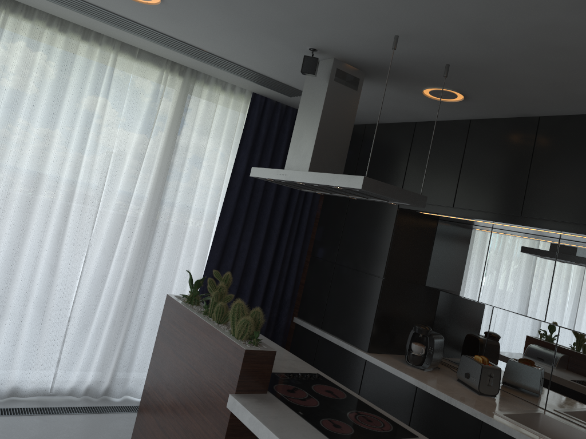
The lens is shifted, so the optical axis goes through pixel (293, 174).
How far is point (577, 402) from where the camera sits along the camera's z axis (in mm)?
3159

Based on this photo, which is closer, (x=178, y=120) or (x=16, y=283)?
(x=16, y=283)

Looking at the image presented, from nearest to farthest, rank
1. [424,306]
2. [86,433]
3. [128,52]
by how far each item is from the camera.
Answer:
[86,433], [128,52], [424,306]

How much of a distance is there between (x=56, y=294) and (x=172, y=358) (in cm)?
115

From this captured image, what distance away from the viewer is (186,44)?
3281 millimetres

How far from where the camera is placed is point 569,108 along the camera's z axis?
112 inches

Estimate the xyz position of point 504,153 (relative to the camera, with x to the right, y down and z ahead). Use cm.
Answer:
(135, -13, 322)

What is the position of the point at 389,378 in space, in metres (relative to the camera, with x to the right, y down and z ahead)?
(0.68, 1.42, 3.53)

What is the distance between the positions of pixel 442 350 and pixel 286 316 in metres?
1.40

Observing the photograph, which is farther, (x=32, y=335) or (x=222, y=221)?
(x=222, y=221)

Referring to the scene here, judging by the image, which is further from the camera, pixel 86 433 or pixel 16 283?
pixel 16 283

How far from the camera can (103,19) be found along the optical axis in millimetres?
3164

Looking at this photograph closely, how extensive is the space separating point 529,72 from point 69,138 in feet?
9.48

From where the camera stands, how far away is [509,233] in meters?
3.58

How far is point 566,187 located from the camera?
9.35 feet

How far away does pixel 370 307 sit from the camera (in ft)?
12.6

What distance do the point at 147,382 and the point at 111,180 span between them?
142 cm

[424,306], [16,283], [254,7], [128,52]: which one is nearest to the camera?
[254,7]

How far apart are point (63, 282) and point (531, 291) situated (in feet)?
10.5

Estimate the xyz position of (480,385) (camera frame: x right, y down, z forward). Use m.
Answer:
(1.22, 1.37, 3.28)

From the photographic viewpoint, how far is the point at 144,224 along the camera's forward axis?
12.6 ft

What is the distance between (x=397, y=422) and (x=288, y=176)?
1348 millimetres

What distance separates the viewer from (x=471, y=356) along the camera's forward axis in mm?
3515
